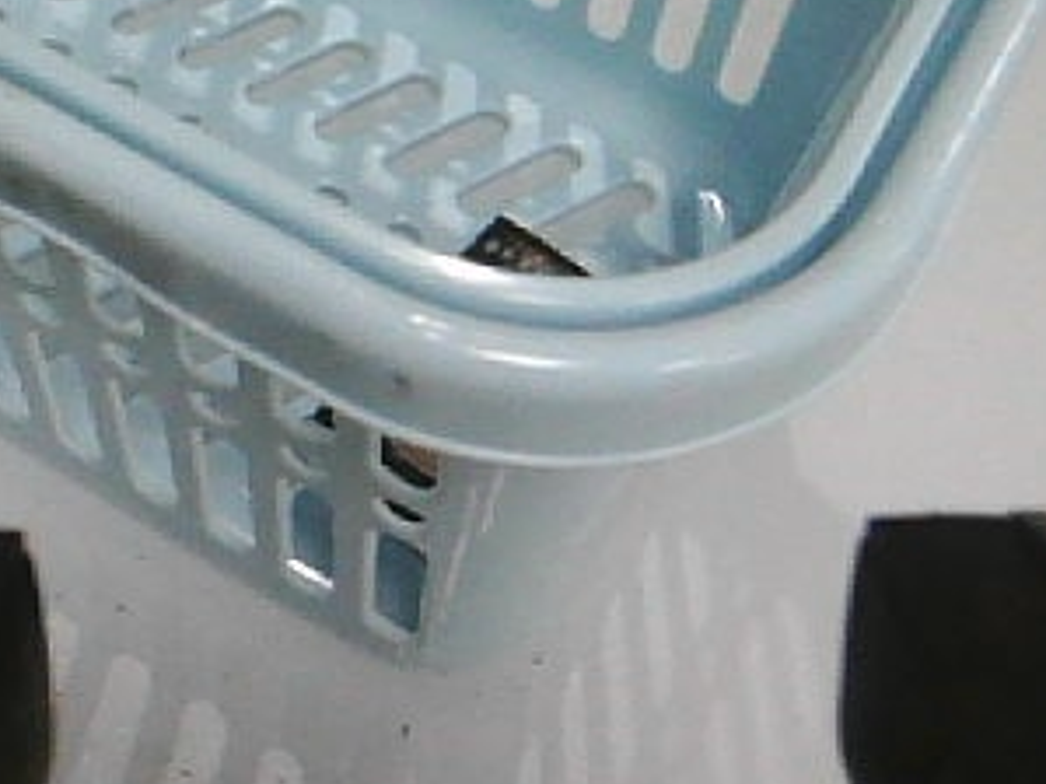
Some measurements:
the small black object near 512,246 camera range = 411 millimetres
